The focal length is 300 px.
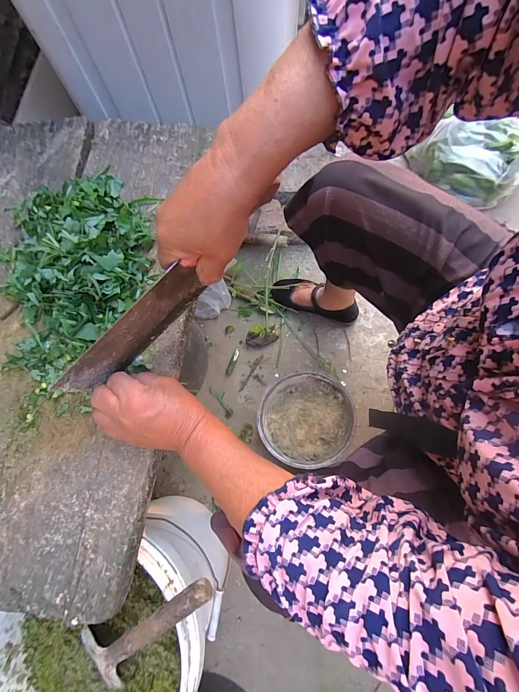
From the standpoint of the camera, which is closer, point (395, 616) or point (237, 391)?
point (395, 616)

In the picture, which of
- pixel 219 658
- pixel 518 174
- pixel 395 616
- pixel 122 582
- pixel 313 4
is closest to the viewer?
pixel 395 616

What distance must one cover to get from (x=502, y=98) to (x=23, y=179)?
22.65 inches

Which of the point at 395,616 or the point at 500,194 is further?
the point at 500,194

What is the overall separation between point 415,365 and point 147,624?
1.497 feet

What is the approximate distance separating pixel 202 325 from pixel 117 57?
538 millimetres

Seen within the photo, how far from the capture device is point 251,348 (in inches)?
32.79

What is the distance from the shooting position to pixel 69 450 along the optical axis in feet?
1.155

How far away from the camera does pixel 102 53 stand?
56.4cm

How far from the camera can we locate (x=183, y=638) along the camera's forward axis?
344 mm

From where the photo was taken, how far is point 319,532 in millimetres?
221

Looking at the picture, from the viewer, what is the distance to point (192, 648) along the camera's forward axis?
0.353 meters

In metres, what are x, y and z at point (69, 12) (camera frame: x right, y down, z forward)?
(-0.296, -0.515, 0.520)

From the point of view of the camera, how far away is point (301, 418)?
696 millimetres

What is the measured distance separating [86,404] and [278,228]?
695 millimetres

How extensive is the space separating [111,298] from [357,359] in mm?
612

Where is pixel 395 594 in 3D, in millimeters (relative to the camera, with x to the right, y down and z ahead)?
(83, 154, 172)

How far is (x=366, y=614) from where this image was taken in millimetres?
173

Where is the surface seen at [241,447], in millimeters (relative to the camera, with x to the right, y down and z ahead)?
(-18, 104, 295)

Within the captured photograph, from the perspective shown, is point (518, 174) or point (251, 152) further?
point (518, 174)

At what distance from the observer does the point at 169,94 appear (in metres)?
0.621

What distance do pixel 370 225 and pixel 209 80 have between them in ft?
1.445

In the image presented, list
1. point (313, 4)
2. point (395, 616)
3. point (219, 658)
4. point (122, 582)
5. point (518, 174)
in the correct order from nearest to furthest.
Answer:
point (395, 616), point (313, 4), point (122, 582), point (219, 658), point (518, 174)
